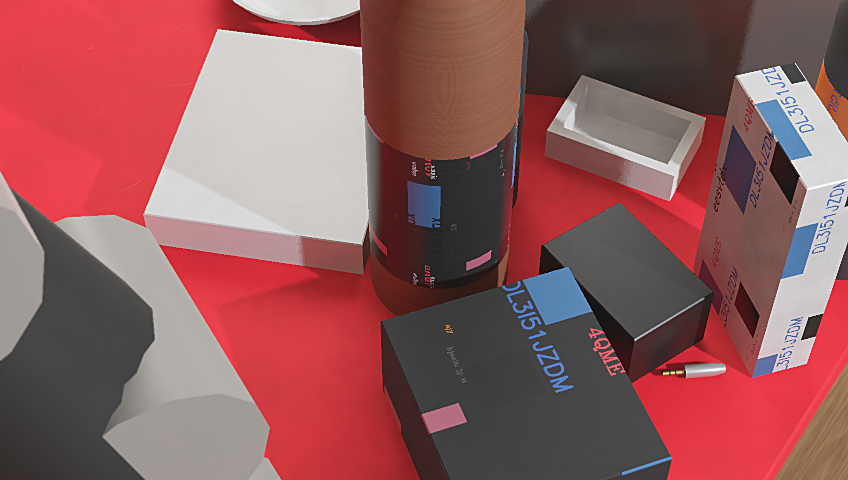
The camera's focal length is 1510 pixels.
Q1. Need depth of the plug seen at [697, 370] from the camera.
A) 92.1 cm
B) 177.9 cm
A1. A

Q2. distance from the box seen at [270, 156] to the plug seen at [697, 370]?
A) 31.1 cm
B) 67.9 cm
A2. A

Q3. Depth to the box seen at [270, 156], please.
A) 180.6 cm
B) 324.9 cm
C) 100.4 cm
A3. C

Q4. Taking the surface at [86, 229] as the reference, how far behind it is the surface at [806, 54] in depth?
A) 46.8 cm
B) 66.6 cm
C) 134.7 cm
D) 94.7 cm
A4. A

